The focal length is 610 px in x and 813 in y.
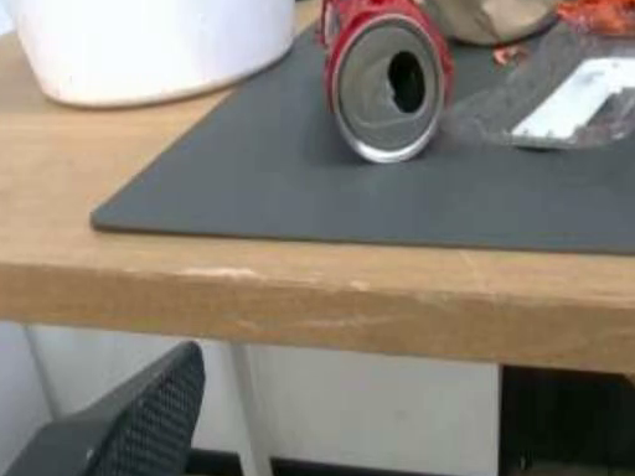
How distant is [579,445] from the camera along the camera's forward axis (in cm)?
109.6

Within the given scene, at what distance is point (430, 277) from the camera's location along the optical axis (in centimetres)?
21.7

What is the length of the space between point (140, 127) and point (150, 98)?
3.3cm

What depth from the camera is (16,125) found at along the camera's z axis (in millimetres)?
432

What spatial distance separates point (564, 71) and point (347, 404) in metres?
0.852

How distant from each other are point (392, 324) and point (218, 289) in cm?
7.0

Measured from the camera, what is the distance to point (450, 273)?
217mm

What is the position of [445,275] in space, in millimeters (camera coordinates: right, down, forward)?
(47, 10, 216)

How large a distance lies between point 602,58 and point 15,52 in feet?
1.723

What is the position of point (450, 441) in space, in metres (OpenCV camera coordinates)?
(0.250, 0.287, 1.097)

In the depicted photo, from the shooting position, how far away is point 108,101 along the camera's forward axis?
42.5 centimetres

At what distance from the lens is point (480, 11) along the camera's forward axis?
42.0cm

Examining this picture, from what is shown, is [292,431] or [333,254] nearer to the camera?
[333,254]

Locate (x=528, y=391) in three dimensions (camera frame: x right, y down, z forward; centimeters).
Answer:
(44.5, 24.1, 121.6)

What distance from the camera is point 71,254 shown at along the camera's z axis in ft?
0.898

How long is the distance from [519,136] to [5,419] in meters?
1.215

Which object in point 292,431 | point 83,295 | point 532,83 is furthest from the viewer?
point 292,431

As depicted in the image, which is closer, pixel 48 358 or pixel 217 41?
pixel 217 41

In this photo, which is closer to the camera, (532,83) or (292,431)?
(532,83)

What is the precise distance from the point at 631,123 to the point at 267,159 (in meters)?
0.177

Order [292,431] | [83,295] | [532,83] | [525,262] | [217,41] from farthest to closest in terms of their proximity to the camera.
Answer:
[292,431], [217,41], [532,83], [83,295], [525,262]

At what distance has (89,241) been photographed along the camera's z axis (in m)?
0.282

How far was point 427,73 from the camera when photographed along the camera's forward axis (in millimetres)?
284
